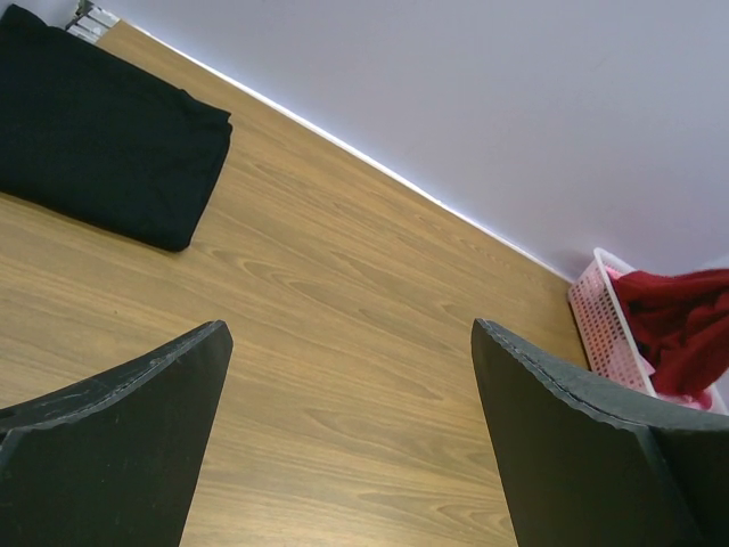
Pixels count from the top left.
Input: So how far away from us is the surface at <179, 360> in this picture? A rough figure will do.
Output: About 4 inches
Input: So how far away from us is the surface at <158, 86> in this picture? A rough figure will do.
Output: About 21 inches
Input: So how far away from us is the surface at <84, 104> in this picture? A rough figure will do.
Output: About 18 inches
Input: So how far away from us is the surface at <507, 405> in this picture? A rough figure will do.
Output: About 5 inches
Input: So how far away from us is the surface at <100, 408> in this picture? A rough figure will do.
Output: About 3 inches
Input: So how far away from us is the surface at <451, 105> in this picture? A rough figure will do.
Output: About 27 inches
